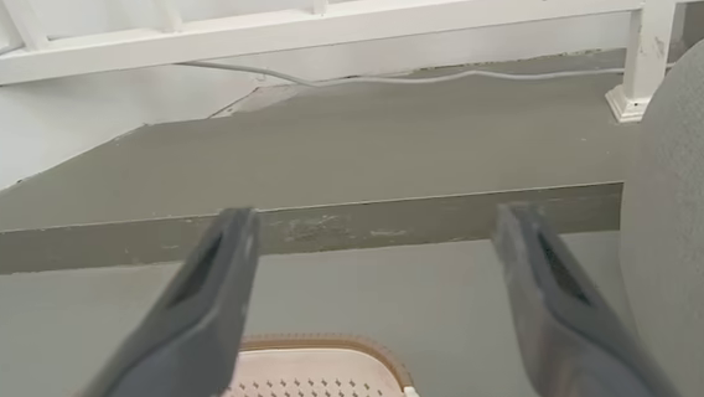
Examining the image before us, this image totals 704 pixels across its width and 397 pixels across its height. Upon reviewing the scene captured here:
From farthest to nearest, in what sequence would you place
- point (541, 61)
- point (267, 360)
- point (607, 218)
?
1. point (541, 61)
2. point (607, 218)
3. point (267, 360)

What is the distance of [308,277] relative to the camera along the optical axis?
74.5 cm

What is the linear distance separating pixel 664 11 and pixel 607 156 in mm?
180

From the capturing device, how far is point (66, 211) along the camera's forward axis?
823 millimetres

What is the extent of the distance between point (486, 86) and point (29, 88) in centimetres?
66.0

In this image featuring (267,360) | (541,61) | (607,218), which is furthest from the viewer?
(541,61)

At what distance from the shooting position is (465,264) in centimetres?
71.7

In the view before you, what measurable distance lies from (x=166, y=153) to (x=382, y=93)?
338 millimetres

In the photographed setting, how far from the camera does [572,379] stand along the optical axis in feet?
0.26

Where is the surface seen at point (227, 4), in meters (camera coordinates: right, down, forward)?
(-0.198, -0.313, 0.967)

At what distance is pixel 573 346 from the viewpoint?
7.9 centimetres

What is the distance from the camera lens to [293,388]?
529mm

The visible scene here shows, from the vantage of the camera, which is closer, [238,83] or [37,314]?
[37,314]

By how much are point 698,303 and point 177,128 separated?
79.3 cm

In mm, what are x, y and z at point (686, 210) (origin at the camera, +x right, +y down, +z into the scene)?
(210, 7, 376)

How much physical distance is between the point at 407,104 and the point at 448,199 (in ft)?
0.76

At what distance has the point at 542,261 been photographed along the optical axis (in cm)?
9.3

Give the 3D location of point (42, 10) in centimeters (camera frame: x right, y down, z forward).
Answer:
(-42.2, -25.8, 82.1)

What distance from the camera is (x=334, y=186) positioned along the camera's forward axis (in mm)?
762

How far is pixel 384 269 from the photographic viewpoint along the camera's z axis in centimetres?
73.3

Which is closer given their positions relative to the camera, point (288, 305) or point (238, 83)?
point (288, 305)

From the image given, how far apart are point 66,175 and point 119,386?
91.9 centimetres
